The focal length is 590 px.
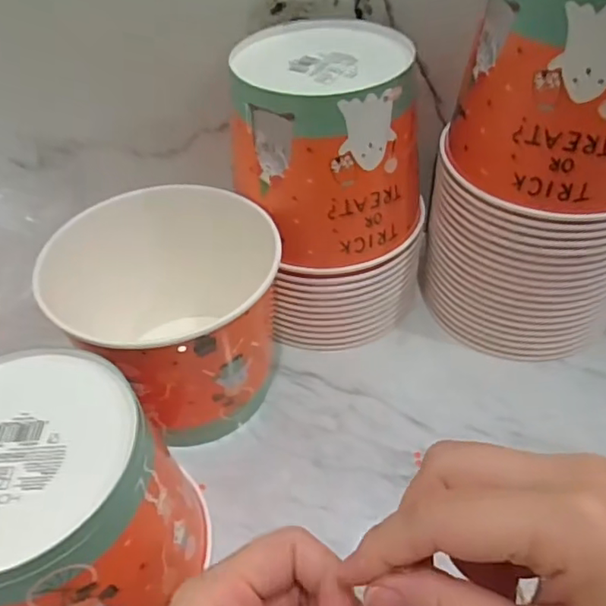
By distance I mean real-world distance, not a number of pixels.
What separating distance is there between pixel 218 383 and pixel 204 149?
25.5cm

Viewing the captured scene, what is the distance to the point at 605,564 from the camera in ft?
0.549

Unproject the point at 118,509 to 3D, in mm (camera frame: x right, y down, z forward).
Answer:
(-89, 100, 285)

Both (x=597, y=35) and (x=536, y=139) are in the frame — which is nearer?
(x=597, y=35)

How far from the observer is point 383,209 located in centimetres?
43.6

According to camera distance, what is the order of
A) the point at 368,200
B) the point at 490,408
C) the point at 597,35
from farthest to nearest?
the point at 490,408 → the point at 368,200 → the point at 597,35

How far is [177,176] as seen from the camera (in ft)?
1.909

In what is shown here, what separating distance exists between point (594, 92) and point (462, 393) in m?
0.241

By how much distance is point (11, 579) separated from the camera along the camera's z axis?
0.256 metres

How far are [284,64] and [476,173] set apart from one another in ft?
0.518

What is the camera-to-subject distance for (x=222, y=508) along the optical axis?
0.408 metres

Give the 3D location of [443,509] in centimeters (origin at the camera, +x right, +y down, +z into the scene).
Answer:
(4.5, 6.6, 19.0)

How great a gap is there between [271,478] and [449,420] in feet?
0.477

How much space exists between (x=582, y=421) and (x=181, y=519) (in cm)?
30.5

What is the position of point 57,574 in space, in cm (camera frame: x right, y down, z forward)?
(-11.3, 12.4, 27.1)

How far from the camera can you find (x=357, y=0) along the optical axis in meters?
0.468

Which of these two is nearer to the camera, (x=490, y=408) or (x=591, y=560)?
(x=591, y=560)

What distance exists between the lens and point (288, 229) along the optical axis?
435mm

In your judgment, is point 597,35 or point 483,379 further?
point 483,379

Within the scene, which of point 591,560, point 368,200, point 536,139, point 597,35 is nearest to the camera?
point 591,560

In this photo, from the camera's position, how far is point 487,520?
0.182 meters

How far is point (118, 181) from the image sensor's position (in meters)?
0.598

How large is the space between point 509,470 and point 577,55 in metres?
0.254
